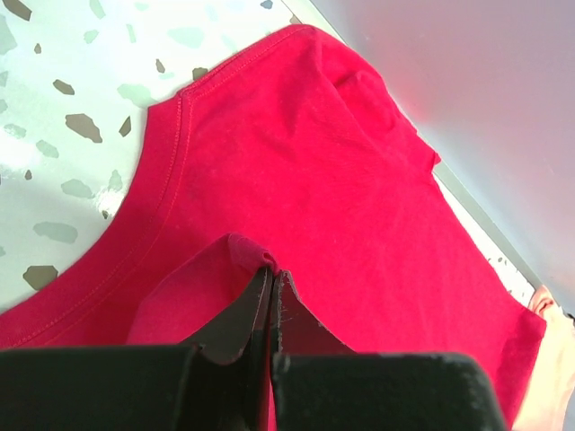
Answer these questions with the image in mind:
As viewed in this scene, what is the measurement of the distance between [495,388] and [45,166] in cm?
61.5

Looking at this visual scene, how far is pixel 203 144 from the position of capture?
0.236 m

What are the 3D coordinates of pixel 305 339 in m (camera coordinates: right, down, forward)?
(0.003, 0.027, 0.077)

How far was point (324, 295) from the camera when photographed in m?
0.311

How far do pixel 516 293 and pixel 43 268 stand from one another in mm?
607

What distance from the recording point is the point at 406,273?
375mm

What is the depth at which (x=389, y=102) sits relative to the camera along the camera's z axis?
12.73 inches

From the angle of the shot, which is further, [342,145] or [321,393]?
[342,145]

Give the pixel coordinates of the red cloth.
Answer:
[229, 260]

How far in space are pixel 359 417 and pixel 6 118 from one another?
22.4 centimetres

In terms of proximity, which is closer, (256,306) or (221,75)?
(256,306)

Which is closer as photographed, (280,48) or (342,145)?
(280,48)

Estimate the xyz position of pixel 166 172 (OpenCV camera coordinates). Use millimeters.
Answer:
(-81, -29, 224)

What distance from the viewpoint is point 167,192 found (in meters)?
0.225

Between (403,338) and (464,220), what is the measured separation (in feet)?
0.550

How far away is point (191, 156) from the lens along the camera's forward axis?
9.15 inches

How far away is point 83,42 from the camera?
0.194 metres

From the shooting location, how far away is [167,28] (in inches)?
8.60
